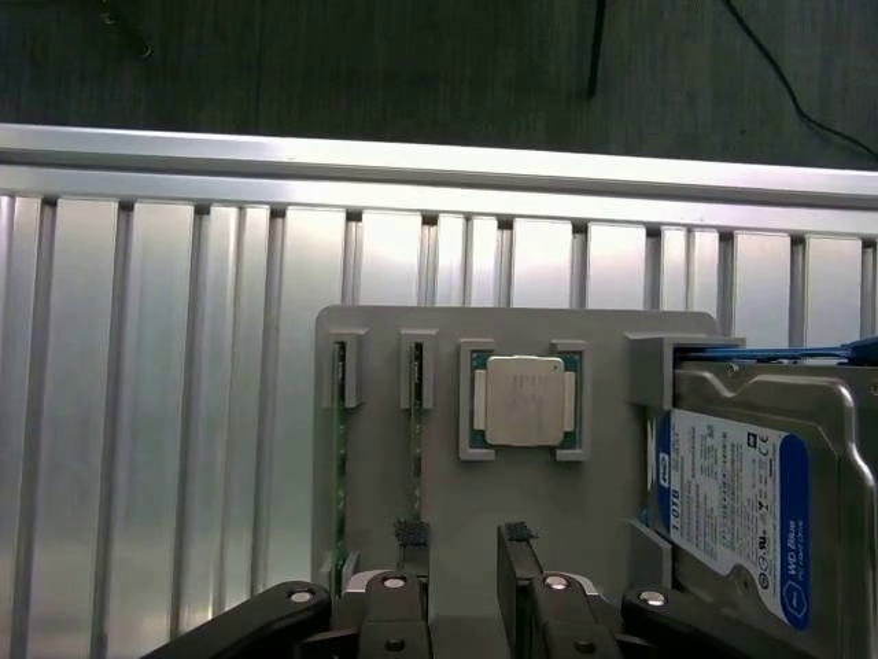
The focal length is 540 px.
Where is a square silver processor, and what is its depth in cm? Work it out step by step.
Location: (526, 385)
Edge pixels: (524, 356), (524, 445)
Size in the image = 445 - 356 = 89 px
Real size ≈ 4.3 cm
Distance = focal length * real size / size in the image = 540 * 4.3 / 89 = 26.1 cm
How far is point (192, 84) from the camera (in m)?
1.14
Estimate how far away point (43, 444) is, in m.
0.27
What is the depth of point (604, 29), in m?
1.19
